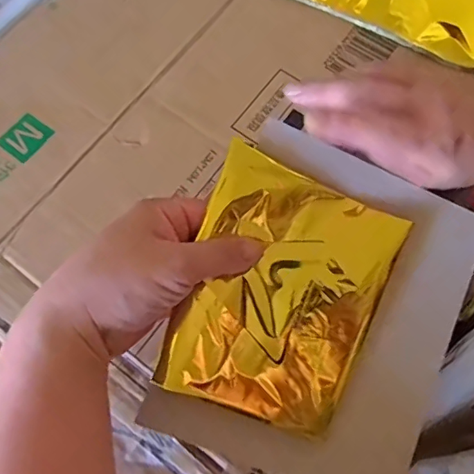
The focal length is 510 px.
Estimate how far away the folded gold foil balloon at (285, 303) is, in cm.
30.2
